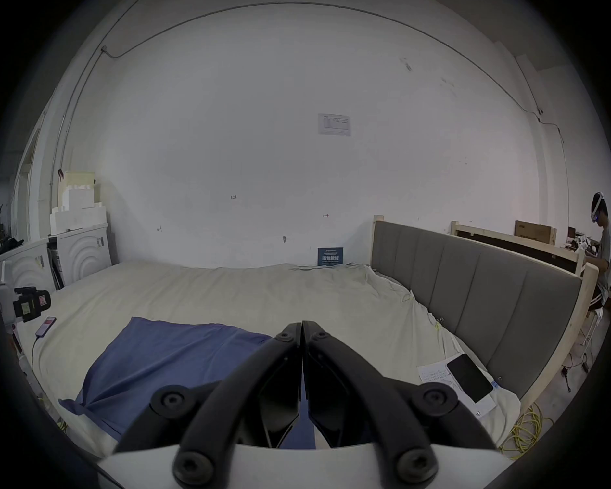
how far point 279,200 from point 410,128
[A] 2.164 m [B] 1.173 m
[B] 1.173 m
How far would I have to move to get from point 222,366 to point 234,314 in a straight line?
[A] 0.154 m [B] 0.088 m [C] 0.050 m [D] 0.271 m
[D] 0.271 m
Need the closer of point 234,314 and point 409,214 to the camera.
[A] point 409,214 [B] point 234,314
[B] point 234,314
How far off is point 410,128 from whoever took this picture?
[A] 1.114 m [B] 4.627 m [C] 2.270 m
[A] 1.114 m
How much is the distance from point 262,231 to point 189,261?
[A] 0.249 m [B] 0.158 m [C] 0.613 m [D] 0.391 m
[C] 0.613 m
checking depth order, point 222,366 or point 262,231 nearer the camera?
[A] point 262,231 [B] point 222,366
[B] point 222,366
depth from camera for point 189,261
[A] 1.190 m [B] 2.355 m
[A] 1.190 m
